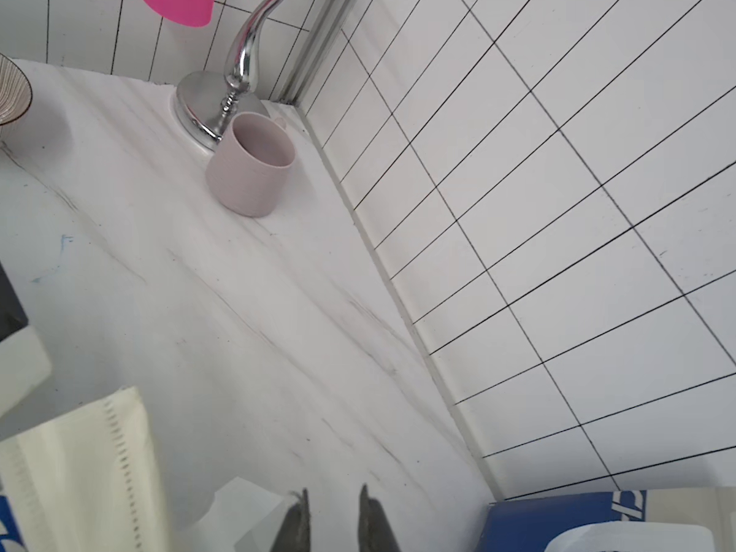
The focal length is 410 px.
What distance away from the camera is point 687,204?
425 millimetres

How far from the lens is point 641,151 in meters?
0.446

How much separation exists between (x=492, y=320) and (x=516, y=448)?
16.5cm

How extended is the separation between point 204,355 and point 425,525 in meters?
0.311

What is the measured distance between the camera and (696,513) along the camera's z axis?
1.210ft

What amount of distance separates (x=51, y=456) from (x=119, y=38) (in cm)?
63.6

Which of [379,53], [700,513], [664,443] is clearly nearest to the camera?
[700,513]

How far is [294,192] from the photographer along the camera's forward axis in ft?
2.089

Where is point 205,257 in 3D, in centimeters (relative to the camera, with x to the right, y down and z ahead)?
(-19.8, -2.0, 47.9)

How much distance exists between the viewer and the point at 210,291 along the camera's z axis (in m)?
0.460

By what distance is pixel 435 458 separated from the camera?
0.532 m

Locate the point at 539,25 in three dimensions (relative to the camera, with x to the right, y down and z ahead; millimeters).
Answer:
(192, -266, 499)

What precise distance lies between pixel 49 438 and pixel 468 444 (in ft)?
1.870

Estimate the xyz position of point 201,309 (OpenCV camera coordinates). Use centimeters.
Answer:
(-18.8, 3.5, 44.3)

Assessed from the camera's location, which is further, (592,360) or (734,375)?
(592,360)

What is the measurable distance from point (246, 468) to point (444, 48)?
55.0cm

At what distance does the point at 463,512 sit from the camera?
51.5cm

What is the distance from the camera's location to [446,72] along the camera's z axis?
584 millimetres

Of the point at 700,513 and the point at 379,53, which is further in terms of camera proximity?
the point at 379,53

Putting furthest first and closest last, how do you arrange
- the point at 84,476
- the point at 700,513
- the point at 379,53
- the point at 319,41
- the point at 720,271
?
the point at 319,41
the point at 379,53
the point at 720,271
the point at 700,513
the point at 84,476

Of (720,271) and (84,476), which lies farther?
(720,271)

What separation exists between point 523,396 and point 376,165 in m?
0.391

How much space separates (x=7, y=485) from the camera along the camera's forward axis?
9.6 cm
